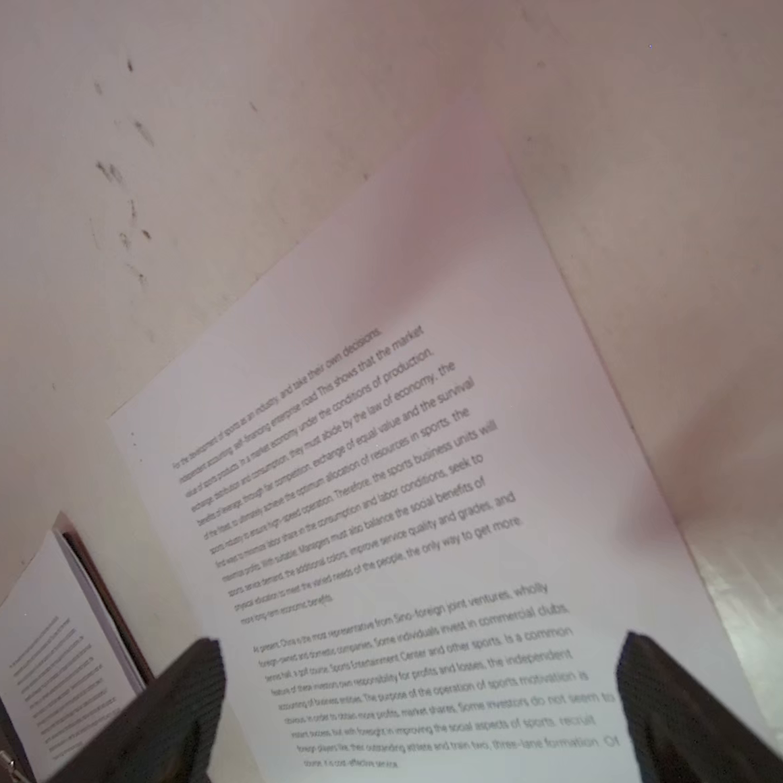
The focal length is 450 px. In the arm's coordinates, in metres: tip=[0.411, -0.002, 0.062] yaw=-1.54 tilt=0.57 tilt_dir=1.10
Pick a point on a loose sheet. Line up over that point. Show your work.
Loose sheet: at (410, 455)
Spot straight below the gripper: (490, 554)
Error right in the picture ≈ -0.027 m
Error up in the picture ≈ 0.025 m
Picture right, in the arm's axes = (cos(yaw), sin(yaw)) = (cos(-1.54), sin(-1.54)) = (0.031, -1.000)
Picture up, in the arm's axes = (-sin(yaw), cos(yaw)) = (1.000, 0.031)
Move = error right · picture right + error up · picture up = -0.027 · (0.031, -1.000) + 0.025 · (1.000, 0.031) = (0.024, 0.028) m
Goal = tip + move = (0.411, -0.002) + (0.024, 0.028) = (0.435, 0.026) m
Length of the move = √(0.024² + 0.028²) = 0.037 m
Already lined up (within 0.02 m)? 0.037 ≥ 0.02, so no
